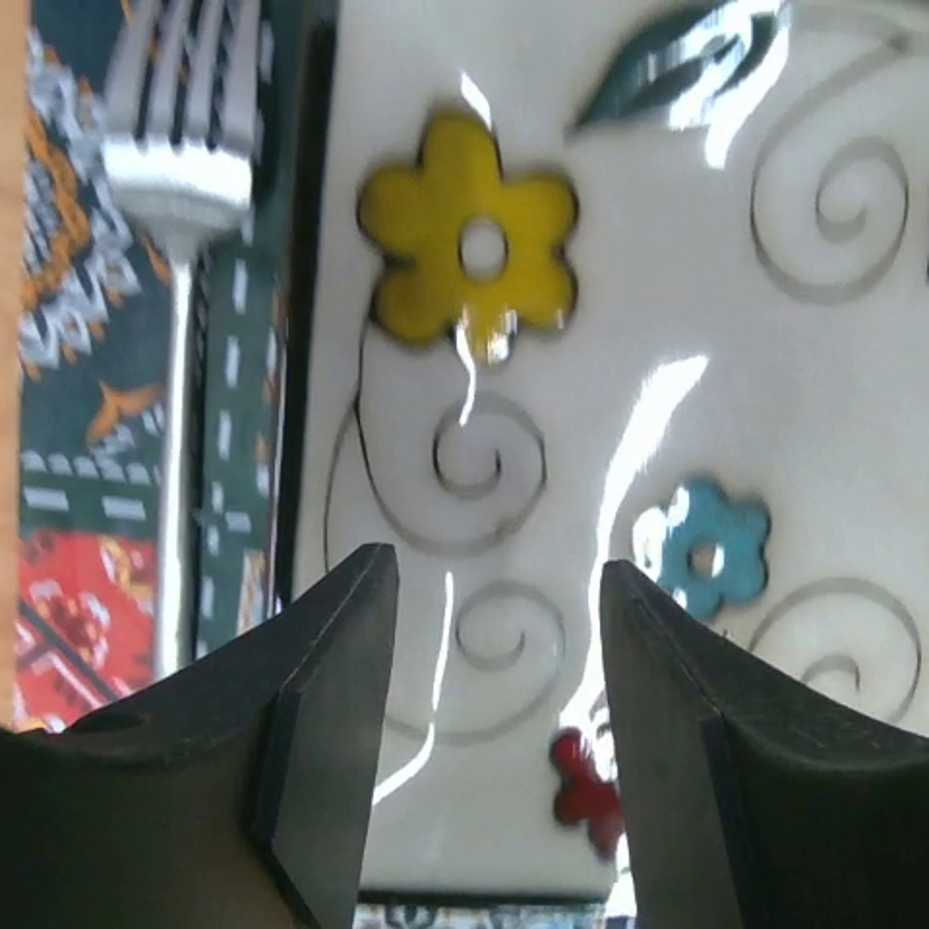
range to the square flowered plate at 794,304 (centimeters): 18.2
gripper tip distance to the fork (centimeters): 10.0
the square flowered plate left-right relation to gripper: right
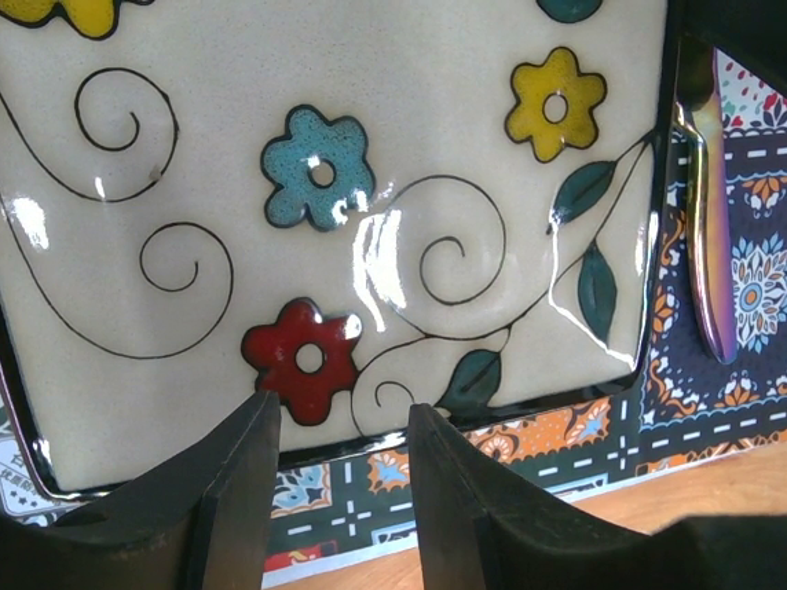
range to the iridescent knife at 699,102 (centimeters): 20.8
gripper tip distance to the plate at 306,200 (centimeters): 6.6
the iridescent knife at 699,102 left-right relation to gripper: right
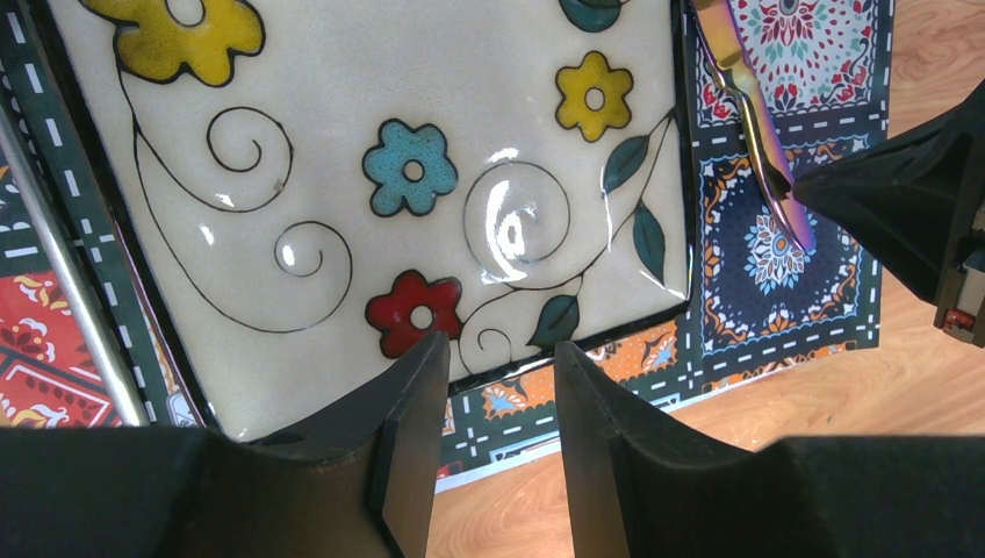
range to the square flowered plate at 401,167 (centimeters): 18.7
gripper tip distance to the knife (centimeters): 17.6
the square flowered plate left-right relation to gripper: left
